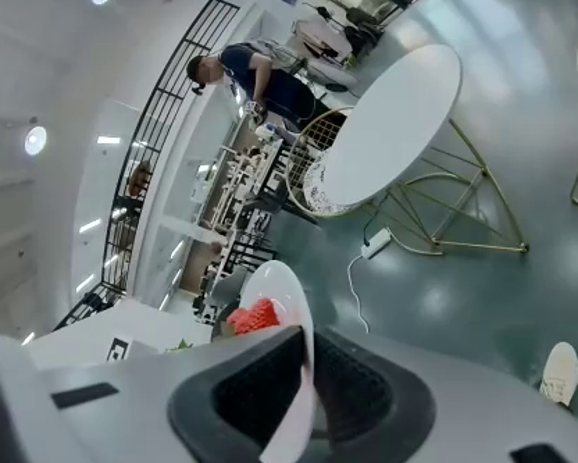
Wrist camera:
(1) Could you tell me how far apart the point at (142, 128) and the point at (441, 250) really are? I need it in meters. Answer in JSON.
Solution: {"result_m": 5.74}
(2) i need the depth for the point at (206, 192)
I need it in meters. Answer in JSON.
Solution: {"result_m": 4.60}
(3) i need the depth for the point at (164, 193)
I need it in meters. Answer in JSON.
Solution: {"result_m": 4.41}
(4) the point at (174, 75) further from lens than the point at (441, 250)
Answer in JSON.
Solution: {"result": true}
